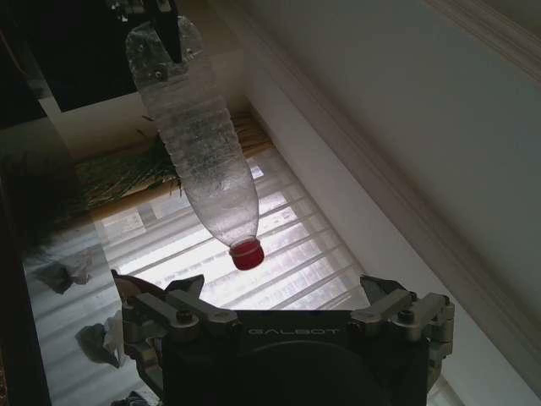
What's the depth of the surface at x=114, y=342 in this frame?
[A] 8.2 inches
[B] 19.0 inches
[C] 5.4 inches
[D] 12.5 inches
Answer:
[B] 19.0 inches
